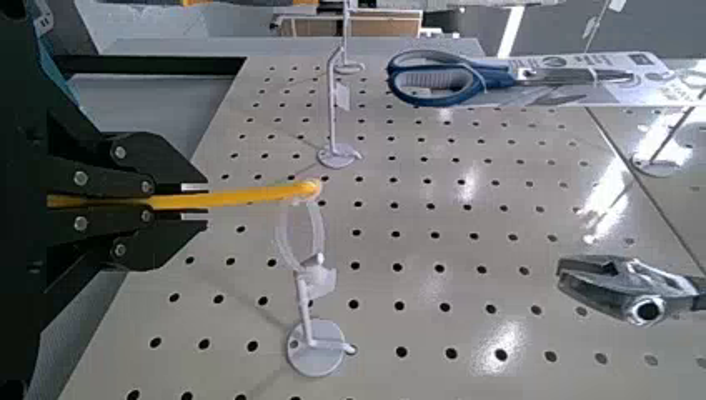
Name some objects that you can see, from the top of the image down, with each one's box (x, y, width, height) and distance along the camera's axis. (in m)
1. white hook stand: [318, 47, 45, 121], 0.325 m
2. blue handled scissors: [386, 50, 248, 57], 0.252 m
3. white hook stand: [631, 88, 75, 90], 0.318 m
4. white hook stand: [276, 202, 80, 175], 0.205 m
5. pliers: [556, 255, 150, 72], 0.126 m

